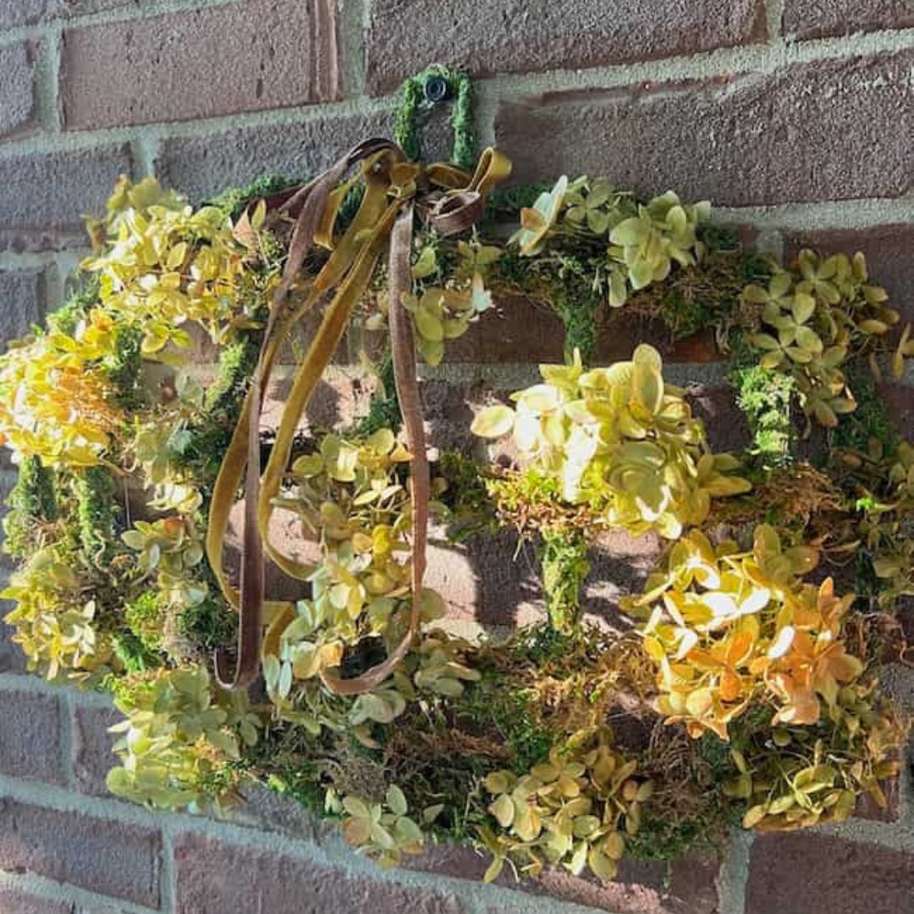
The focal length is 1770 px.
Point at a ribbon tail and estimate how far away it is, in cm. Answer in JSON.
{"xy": [412, 443], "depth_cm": 85.2}
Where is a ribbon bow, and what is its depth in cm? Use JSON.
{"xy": [344, 285], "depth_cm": 89.2}
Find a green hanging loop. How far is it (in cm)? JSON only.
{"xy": [424, 103], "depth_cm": 96.6}
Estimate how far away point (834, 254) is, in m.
0.902
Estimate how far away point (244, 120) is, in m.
1.026
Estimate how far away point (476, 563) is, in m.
1.004
